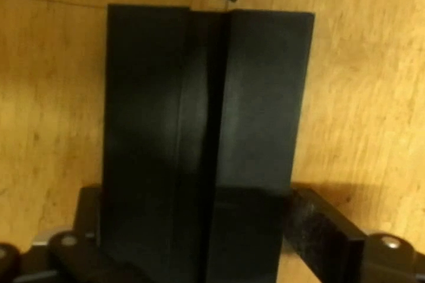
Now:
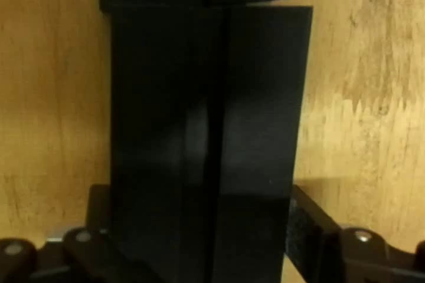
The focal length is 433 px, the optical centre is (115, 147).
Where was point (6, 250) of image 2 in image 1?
on the gripper
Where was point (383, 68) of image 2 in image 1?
out of view
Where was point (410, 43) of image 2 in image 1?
out of view
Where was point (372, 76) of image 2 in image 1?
out of view
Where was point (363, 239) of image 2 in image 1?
on the gripper
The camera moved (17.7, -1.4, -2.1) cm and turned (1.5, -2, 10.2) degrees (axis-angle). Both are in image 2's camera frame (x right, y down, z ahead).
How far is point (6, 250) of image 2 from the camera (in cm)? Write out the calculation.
In image 1: it moves with the camera, so can't triangulate
Depth by eye ≈ 11.0 cm
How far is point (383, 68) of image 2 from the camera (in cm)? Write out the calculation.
In image 1: out of view, so can't triangulate
Depth by eye ≈ 16.6 cm
